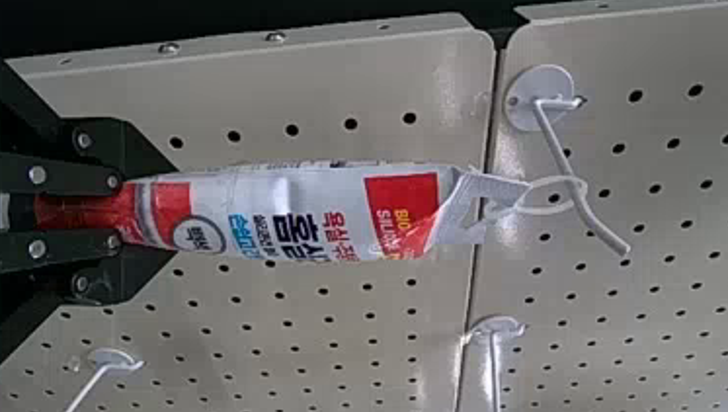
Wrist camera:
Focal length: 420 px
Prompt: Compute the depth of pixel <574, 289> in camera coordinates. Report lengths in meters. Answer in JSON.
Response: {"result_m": 0.293}

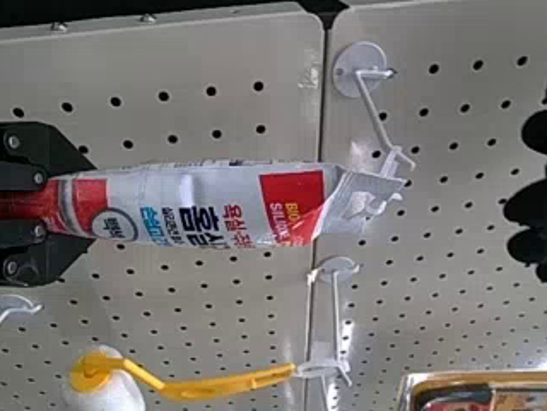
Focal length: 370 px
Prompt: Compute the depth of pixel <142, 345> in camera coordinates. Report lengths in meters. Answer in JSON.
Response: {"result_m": 0.368}

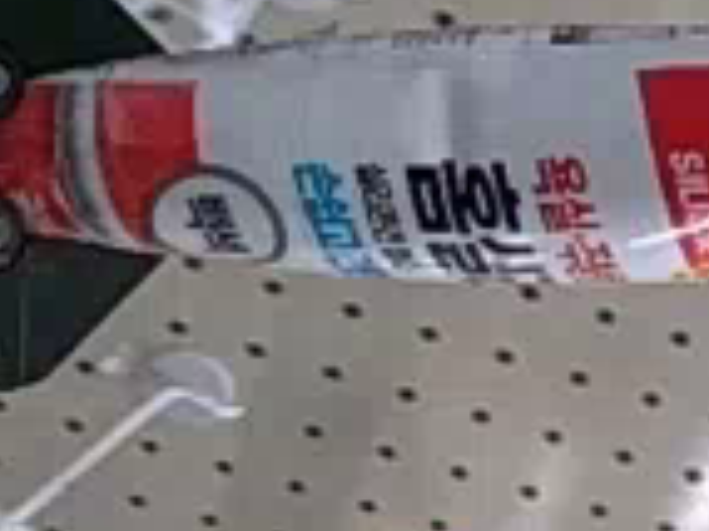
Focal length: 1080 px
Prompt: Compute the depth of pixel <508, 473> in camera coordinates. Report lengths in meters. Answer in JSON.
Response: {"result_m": 0.428}

